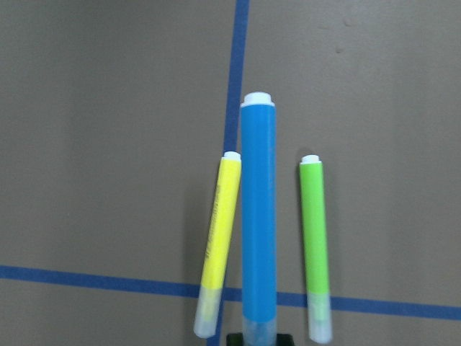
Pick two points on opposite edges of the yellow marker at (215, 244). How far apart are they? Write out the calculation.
Actual size ≈ 1.6 cm
Endpoints: (207, 243), (229, 246)
Size in the image = √((229 - 207)² + (246 - 243)²) = 22 px
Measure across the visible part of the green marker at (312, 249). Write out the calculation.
Actual size ≈ 1.8 cm
Endpoints: (303, 250), (327, 248)
Size in the image = √((327 - 303)² + (250 - 248)²) = 24 px
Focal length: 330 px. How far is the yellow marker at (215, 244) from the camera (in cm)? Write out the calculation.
Depth = focal length × actual size / size in the image = 330 × 1.6 / 22 = 24.0 cm
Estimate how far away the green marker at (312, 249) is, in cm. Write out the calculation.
Depth = focal length × actual size / size in the image = 330 × 1.8 / 24 = 24.8 cm
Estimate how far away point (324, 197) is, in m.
0.265
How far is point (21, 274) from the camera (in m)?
0.268
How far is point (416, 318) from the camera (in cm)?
26.1
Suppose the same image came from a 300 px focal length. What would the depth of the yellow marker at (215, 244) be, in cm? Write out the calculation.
Depth = focal length × actual size / size in the image = 300 × 1.6 / 22 = 21.8 cm
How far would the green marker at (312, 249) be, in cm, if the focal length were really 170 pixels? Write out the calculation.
Depth = focal length × actual size / size in the image = 170 × 1.8 / 24 = 12.8 cm
